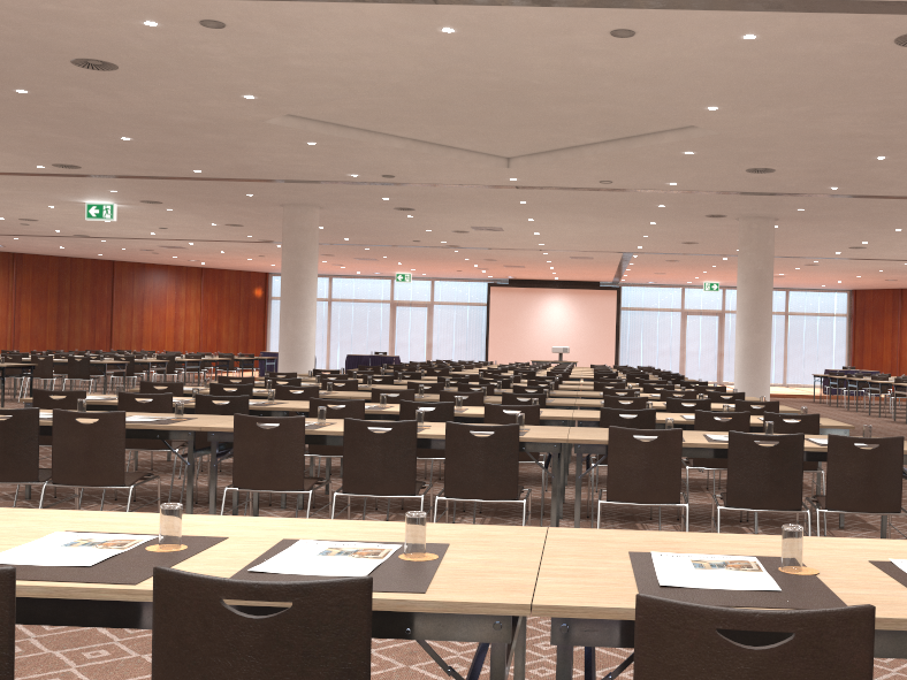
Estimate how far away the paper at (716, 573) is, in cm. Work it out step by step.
Edge pixels: (654, 568), (770, 574)
Physical size ≈ 29.3 cm
Size in pixels = √((770 - 654)² + (574 - 568)²) = 116 px
Focal length ≈ 1020 px
Depth = focal length × physical size / size in pixels = 1020 × 29.3 / 116 = 257.6 cm
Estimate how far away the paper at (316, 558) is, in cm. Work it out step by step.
Edge pixels: (249, 568), (401, 544)
Physical size ≈ 39.0 cm
Size in pixels = √((401 - 249)² + (568 - 544)²) = 154 px
Depth = focal length × physical size / size in pixels = 1020 × 39.0 / 154 = 258.3 cm
